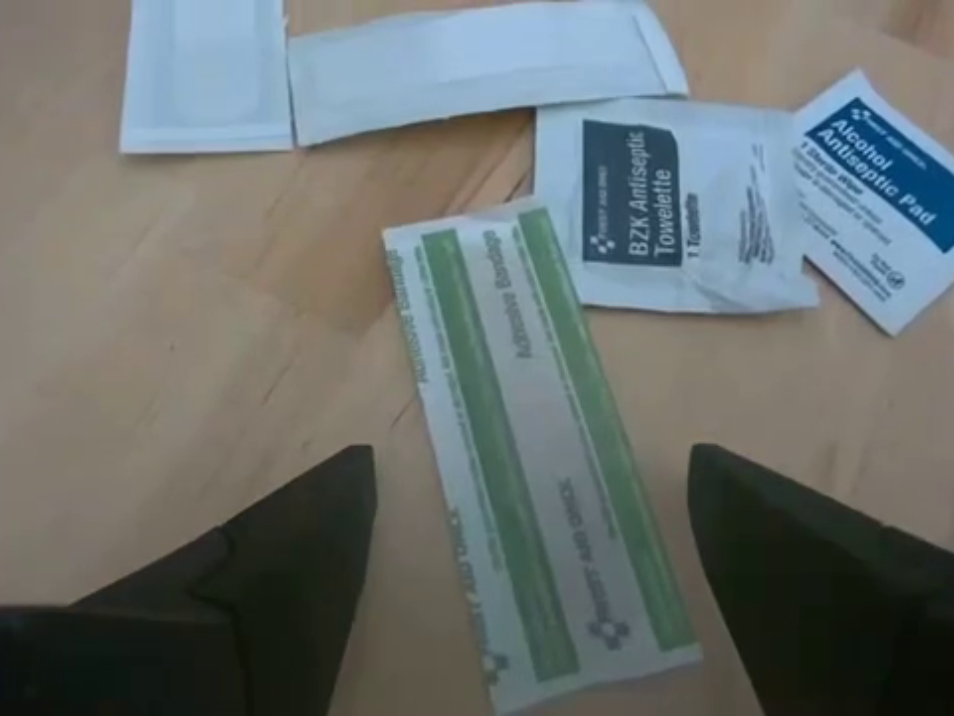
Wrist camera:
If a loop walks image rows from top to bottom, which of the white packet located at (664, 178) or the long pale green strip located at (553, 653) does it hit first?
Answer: The white packet.
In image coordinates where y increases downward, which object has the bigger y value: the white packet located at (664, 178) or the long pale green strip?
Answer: The long pale green strip.
